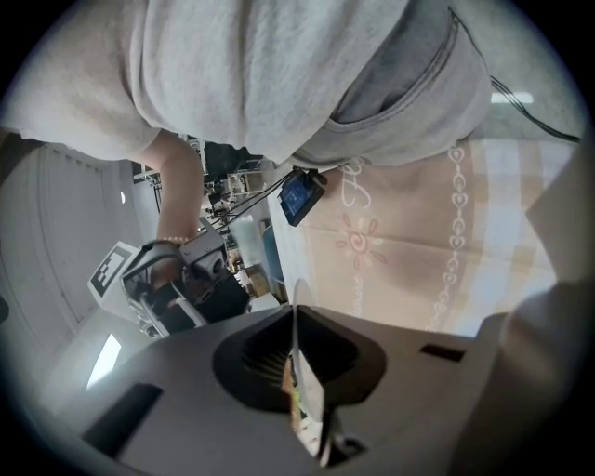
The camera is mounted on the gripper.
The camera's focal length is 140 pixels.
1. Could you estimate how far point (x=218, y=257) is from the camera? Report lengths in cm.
15.0cm.
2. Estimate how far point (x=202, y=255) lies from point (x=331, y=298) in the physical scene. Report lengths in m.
0.337m.
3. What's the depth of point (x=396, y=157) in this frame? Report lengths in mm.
132mm.
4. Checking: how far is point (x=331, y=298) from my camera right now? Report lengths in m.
0.360m.
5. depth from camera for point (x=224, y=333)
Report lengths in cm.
4.8cm.
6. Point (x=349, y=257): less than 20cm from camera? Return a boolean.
False
